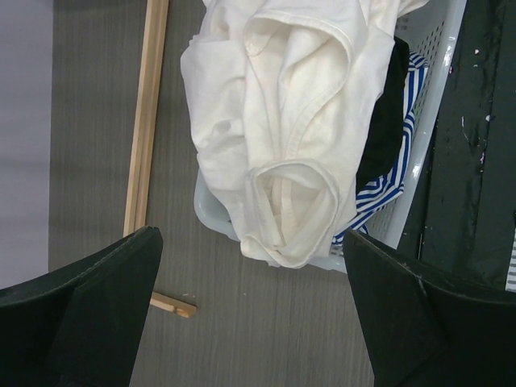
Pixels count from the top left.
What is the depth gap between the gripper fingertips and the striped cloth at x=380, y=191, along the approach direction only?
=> 13.6 cm
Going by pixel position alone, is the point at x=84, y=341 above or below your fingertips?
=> below
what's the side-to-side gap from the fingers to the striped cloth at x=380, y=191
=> right by 13.5 cm
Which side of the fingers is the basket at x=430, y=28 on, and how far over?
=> right by 20.6 cm
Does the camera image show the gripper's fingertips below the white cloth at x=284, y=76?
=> yes
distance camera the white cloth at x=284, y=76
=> 28.8 cm
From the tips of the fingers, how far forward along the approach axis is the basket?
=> 29.9 cm
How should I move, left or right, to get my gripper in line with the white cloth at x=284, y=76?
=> right
